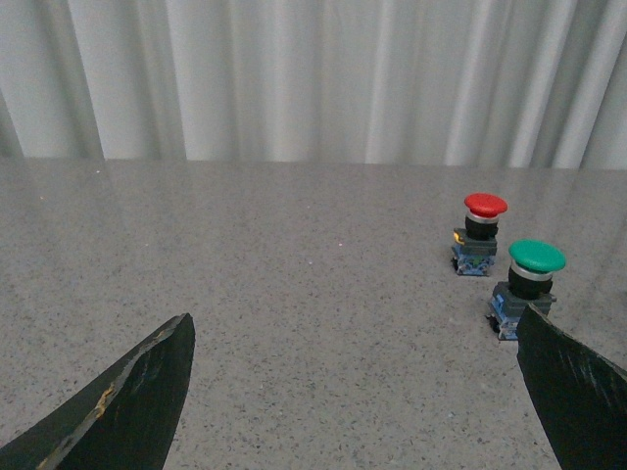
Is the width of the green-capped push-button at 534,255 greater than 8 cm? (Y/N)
N.
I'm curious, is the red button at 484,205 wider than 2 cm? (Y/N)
Y.
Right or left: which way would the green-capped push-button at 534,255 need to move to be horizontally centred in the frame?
Left.
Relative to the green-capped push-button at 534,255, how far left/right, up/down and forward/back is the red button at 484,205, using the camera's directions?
0.6 cm to the left, 4.3 cm up, 7.1 cm forward.
